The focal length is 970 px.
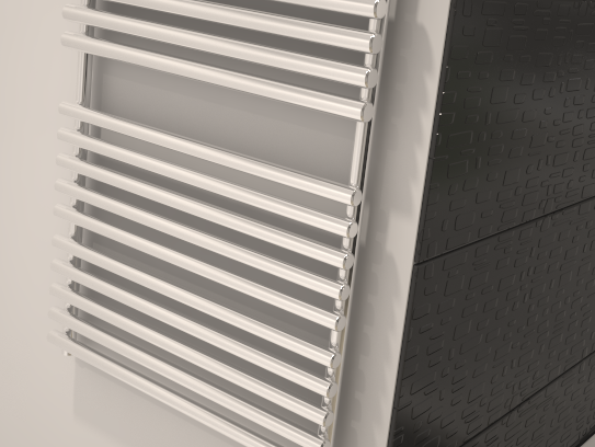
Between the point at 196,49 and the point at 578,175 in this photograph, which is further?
the point at 578,175

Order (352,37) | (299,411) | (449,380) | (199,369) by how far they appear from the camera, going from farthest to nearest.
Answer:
(199,369) > (449,380) > (299,411) > (352,37)

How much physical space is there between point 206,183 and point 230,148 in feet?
0.20

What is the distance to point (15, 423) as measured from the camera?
1522mm

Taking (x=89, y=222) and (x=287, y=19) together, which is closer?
(x=287, y=19)

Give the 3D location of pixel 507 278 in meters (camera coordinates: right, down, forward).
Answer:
(0.26, 0.07, 1.21)

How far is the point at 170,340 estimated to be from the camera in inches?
47.3

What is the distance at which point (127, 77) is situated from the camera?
124cm

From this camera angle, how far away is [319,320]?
1.04 metres

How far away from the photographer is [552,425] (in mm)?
1493

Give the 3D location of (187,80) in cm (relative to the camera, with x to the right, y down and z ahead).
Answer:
(-13, -17, 117)

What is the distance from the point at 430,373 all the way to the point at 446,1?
0.42m

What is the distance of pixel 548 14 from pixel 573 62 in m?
0.12

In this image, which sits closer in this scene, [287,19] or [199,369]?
[287,19]

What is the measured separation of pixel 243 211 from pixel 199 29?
0.22 m

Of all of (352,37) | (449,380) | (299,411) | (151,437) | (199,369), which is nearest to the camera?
(352,37)

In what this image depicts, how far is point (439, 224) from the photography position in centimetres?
103

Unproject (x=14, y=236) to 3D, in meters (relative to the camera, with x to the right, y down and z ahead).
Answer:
(-0.42, 0.02, 1.45)

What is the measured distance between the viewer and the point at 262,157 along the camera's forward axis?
3.67 ft

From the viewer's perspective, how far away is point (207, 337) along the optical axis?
1154mm

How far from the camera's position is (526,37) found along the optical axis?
108 cm

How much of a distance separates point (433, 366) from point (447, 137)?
0.27m

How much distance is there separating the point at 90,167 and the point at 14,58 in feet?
0.84
